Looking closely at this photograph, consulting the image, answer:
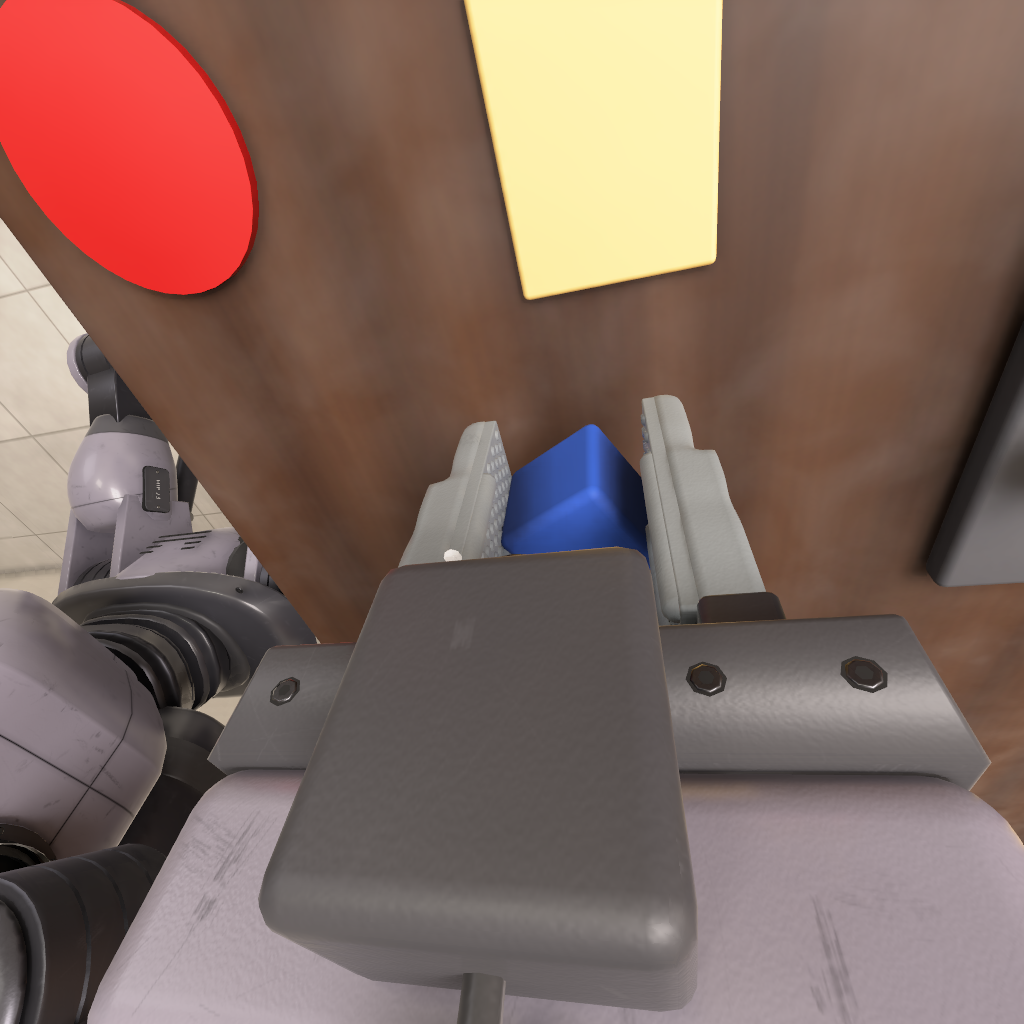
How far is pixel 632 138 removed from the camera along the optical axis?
0.138m

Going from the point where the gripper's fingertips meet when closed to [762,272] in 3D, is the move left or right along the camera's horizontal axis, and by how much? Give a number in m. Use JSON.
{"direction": "right", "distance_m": 0.059}

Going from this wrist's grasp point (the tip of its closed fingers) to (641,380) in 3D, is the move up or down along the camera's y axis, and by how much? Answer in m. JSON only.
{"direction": "up", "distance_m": 0.029}

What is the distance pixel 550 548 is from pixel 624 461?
37 mm

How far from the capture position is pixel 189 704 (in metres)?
0.528

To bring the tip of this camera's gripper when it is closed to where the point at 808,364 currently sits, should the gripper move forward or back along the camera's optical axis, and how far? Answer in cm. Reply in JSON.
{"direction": "forward", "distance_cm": 2.0}

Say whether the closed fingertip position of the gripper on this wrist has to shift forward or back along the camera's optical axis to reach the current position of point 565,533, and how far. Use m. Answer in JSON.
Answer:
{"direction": "back", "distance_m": 0.023}

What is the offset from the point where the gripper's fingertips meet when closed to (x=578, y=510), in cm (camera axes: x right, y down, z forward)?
(-0.2, 1.9, -2.9)

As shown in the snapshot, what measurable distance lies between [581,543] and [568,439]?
0.033 meters

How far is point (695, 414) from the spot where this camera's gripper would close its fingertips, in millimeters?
64

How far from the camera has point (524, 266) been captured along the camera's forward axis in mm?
161

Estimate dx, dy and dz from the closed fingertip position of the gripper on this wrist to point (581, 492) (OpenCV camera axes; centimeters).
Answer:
(-0.2, 1.4, -3.0)

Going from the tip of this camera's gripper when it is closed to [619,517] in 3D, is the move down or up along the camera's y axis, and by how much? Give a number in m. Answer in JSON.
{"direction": "down", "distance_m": 0.021}

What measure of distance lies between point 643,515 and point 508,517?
0.037 meters

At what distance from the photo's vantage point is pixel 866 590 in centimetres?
24.2

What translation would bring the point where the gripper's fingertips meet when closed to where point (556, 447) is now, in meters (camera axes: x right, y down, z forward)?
(-0.006, 0.000, -0.004)

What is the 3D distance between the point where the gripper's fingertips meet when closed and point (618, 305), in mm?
54

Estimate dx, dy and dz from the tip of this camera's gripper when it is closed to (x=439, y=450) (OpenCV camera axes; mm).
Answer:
(-49, -7, 59)

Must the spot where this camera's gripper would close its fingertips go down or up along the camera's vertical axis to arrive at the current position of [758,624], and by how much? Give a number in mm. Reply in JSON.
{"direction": "down", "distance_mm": 34}

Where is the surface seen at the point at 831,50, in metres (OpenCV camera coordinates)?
(0.078, -0.113, 0.126)
